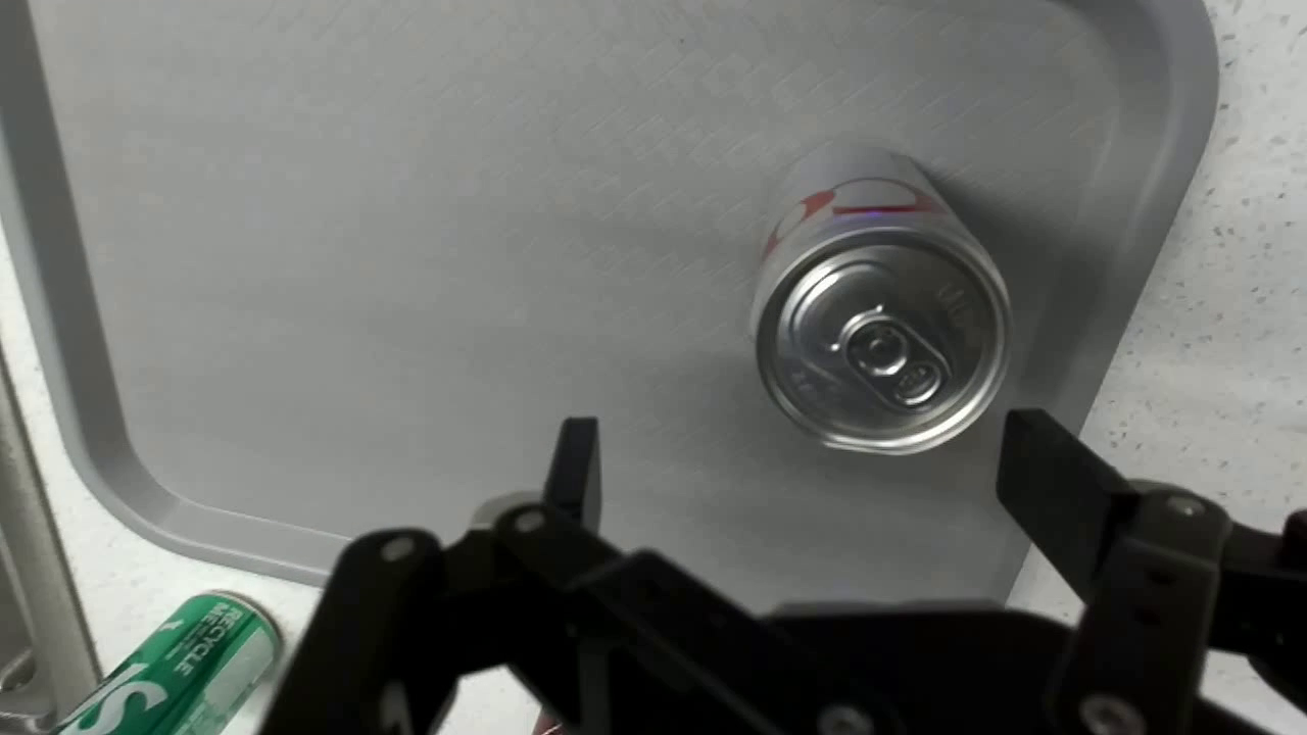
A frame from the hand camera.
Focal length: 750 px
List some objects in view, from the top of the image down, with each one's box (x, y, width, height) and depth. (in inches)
- gray plastic tray: [0, 0, 1217, 607], 11.6 in
- silver soda can: [751, 143, 261, 311], 6.1 in
- metal sink: [0, 359, 98, 376], 17.4 in
- green soda can: [55, 592, 226, 143], 13.6 in

